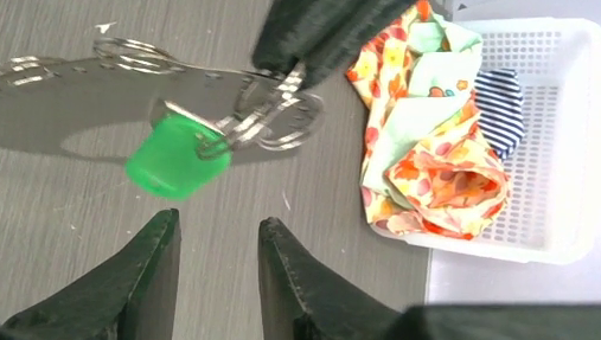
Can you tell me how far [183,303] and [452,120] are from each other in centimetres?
46.2

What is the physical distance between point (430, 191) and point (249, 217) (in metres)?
0.274

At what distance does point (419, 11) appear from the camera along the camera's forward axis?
770 millimetres

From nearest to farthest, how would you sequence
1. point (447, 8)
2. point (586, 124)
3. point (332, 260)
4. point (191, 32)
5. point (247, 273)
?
1. point (191, 32)
2. point (247, 273)
3. point (332, 260)
4. point (586, 124)
5. point (447, 8)

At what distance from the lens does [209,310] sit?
0.539m

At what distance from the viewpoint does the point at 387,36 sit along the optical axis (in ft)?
2.469

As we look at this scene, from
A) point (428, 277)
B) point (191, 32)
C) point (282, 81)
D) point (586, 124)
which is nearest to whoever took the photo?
point (282, 81)

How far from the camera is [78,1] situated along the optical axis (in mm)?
450

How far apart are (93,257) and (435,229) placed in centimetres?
47.6

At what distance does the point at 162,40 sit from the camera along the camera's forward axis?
1.693ft

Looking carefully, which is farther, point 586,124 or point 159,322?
point 586,124

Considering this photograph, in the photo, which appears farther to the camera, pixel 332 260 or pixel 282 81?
pixel 332 260

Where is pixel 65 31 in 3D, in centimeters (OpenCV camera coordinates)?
(-21.3, -12.6, 43.9)

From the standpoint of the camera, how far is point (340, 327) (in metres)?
0.071

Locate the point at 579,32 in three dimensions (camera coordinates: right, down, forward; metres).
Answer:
(0.374, -0.187, 0.749)

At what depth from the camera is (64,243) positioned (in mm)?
428

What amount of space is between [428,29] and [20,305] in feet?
2.051

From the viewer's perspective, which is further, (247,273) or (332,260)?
(332,260)

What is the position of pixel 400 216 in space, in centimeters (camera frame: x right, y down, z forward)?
(13.1, 6.3, 72.1)

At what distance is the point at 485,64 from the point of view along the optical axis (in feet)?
2.743

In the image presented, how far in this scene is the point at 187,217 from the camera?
0.526m

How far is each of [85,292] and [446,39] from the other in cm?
75.4

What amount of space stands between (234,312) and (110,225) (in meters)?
0.178
